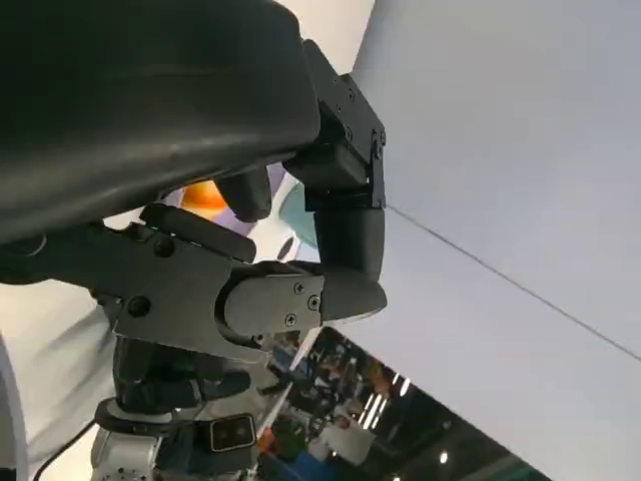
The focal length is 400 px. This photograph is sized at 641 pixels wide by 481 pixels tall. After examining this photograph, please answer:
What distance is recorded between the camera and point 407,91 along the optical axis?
58.7 centimetres

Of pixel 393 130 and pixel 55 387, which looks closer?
pixel 55 387

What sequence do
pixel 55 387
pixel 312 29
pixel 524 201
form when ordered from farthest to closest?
1. pixel 524 201
2. pixel 312 29
3. pixel 55 387

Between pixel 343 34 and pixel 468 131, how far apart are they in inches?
8.82

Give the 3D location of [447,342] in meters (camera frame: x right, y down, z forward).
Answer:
(0.243, 0.201, 0.790)

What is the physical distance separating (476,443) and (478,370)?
241.6 cm

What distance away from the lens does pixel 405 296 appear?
0.79 m

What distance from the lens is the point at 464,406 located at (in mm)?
859

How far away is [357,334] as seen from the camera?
0.93 meters

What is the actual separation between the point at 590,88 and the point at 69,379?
0.63 meters

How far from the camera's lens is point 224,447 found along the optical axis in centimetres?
37.6

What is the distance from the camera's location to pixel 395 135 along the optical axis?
63.5 centimetres

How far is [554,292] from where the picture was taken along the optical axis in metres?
0.62

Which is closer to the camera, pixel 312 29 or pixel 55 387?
pixel 55 387

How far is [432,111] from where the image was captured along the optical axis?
0.58 metres

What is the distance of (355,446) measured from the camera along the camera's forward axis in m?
3.22

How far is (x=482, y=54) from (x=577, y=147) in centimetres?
17.4

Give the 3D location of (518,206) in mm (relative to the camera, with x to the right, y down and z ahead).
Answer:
(287, -53, 587)

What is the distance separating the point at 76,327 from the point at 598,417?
82.0 centimetres

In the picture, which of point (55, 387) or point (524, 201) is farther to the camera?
point (524, 201)

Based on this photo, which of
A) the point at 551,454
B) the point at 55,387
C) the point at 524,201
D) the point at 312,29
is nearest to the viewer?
the point at 55,387

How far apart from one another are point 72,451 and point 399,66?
622 mm

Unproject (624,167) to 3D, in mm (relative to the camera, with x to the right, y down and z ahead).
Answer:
(380, -95, 496)
